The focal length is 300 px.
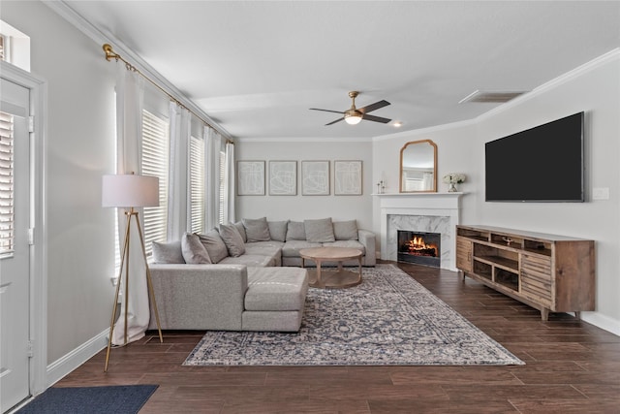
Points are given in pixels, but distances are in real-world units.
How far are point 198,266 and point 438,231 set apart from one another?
4.63 meters

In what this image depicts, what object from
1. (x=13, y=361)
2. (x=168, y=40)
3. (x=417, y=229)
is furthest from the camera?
(x=417, y=229)

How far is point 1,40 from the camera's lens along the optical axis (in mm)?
1930

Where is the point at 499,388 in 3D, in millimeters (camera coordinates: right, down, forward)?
(1305, 1248, 2072)

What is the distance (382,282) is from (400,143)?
3.08 meters

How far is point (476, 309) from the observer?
3561 mm

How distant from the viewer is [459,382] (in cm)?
214

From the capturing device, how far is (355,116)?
147 inches

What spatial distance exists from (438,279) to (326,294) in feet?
6.68

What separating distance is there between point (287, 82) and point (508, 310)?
3766 millimetres

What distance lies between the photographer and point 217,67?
323 cm

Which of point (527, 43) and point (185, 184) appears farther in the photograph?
point (185, 184)

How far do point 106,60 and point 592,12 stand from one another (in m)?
4.03

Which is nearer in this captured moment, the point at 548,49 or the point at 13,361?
the point at 13,361

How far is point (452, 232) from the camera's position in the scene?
18.4 feet

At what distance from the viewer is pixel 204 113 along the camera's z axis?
16.0 feet

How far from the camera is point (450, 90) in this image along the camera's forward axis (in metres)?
3.92

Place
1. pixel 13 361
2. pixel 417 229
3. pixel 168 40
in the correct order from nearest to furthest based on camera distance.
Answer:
pixel 13 361 < pixel 168 40 < pixel 417 229

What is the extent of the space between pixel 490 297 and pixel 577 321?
3.04 feet

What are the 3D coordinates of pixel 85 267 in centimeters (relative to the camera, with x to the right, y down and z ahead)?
(-183, 49, 245)

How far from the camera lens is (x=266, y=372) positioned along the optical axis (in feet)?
7.46

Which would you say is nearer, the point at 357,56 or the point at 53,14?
the point at 53,14

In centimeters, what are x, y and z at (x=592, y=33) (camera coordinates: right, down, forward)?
(247, -152, 263)
